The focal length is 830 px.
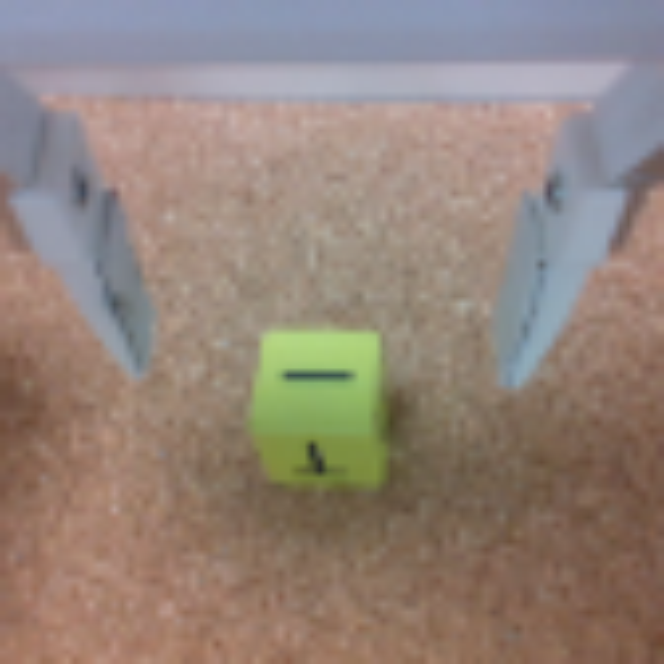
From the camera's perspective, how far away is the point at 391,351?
27.1 cm

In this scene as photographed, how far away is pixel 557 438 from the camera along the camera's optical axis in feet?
0.816

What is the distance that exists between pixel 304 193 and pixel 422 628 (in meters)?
0.165

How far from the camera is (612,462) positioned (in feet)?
0.798

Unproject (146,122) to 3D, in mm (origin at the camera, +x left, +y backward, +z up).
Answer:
(80, -346, 88)

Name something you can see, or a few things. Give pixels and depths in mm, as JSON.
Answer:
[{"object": "yellow block", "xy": [320, 415], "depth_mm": 220}]

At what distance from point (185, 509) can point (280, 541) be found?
3.1cm

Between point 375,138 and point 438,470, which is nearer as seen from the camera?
point 438,470

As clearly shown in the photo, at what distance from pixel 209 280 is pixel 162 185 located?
5.4cm

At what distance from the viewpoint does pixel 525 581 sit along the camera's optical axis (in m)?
0.227

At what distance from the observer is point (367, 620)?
226 millimetres

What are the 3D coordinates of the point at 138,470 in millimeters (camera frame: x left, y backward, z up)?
(62, -258, -42)

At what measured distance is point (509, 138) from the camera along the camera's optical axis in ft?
1.028

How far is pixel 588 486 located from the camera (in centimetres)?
24.0

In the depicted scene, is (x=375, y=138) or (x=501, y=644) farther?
(x=375, y=138)

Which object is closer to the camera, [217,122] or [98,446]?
[98,446]

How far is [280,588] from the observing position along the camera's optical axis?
0.234 m
